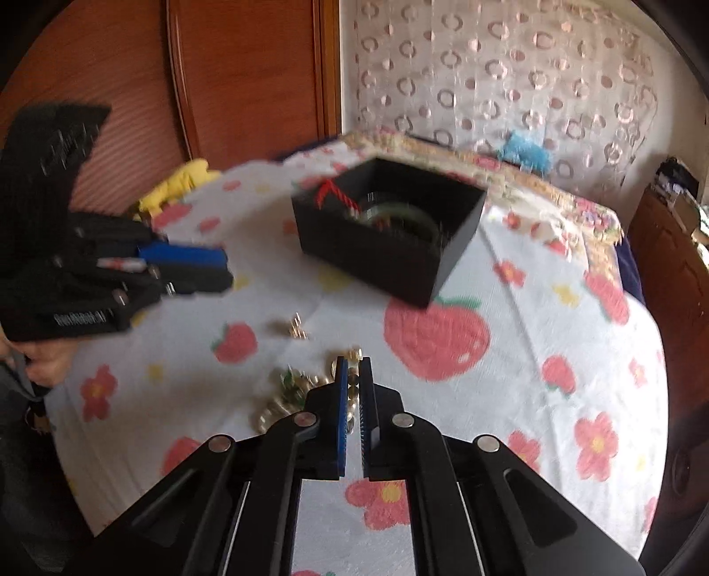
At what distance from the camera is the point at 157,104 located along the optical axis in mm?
511

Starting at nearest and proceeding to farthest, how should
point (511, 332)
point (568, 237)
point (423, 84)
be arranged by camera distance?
point (511, 332) → point (568, 237) → point (423, 84)

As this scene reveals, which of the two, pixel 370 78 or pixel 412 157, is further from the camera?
pixel 370 78

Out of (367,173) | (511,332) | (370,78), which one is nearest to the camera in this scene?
(511,332)

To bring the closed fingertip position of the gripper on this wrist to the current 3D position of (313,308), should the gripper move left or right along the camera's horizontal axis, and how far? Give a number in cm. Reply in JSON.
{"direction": "left", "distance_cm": 3.1}

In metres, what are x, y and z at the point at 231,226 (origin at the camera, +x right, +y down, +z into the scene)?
(-0.139, -0.082, 0.282)

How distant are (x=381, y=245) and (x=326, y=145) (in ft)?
3.523

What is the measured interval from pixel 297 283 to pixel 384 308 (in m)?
0.074

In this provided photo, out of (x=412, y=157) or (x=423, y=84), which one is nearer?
(x=412, y=157)

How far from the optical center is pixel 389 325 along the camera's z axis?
7.49 inches

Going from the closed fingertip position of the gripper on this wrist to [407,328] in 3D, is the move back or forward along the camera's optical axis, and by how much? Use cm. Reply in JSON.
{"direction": "forward", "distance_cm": 5.9}

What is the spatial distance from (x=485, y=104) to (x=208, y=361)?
2.062m

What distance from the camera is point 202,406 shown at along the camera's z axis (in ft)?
0.490

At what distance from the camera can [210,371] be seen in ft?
0.546

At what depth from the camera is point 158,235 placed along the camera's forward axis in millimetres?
140

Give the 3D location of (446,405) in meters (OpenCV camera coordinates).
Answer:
(0.057, 0.065, 0.151)

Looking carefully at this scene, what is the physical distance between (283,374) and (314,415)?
9.2cm

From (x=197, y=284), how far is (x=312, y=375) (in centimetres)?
8.9

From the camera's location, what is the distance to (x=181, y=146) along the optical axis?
2.207 feet

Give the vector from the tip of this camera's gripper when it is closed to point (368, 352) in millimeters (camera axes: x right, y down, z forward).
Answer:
(9, -1, 47)

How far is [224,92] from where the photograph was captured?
0.669 m

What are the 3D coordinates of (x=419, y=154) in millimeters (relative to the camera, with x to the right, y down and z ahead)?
(310, -676, 1125)

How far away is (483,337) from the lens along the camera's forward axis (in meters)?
0.181

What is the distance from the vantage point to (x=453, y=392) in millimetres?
155

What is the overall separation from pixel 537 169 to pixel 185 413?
2.012 metres

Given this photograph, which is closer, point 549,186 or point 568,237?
point 568,237

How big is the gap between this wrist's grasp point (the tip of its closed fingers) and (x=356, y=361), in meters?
0.041
